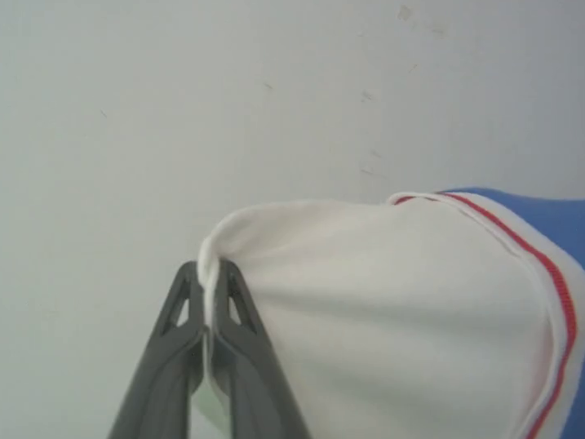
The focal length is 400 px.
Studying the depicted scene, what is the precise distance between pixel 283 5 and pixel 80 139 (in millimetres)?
274

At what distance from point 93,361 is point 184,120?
34.3cm

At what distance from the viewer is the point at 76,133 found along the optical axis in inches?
16.66

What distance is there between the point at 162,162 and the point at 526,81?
0.475 m

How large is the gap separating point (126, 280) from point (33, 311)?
0.418ft

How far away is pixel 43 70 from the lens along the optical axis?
0.401 metres

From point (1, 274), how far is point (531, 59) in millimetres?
719

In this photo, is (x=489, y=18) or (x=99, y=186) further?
(x=489, y=18)

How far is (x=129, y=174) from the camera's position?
450 millimetres

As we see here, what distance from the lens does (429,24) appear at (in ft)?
1.685

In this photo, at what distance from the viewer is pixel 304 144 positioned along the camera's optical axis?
503 millimetres

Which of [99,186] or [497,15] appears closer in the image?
[99,186]

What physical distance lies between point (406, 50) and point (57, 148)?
1.398 feet

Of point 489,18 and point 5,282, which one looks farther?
point 489,18

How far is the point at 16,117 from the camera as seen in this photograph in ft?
1.318

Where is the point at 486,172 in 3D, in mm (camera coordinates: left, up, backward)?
(-256, 62, -584)

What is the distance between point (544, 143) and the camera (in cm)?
59.7

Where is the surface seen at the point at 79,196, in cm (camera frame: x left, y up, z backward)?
(25.0, 2.9, -43.9)

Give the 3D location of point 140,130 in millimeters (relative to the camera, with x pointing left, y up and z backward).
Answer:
(174, 103, -443)

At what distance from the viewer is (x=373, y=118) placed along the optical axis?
1.706 feet

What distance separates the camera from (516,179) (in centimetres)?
59.9
